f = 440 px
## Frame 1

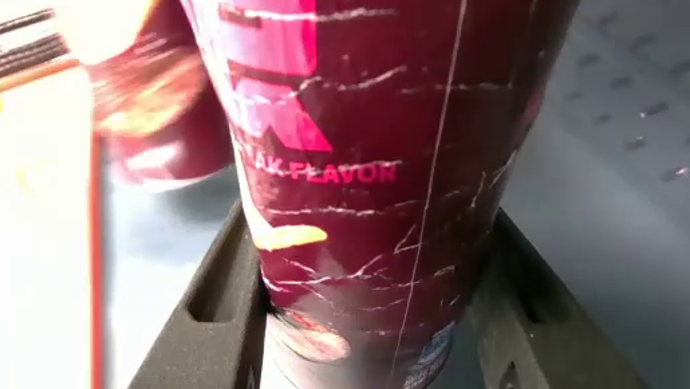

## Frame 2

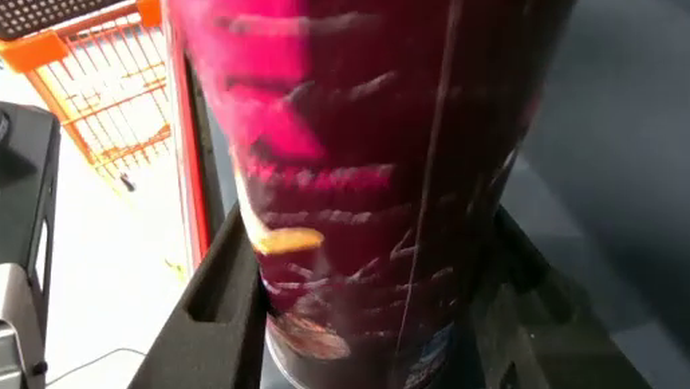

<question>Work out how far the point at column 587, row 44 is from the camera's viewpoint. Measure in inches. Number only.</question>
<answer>9.9</answer>
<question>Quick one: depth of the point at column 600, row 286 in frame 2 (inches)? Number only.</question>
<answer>6.4</answer>
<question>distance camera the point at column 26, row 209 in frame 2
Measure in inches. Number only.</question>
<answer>14.7</answer>
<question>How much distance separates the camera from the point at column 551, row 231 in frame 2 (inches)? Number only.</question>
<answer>7.1</answer>
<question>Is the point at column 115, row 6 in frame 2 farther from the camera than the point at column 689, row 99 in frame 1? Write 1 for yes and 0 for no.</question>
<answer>1</answer>
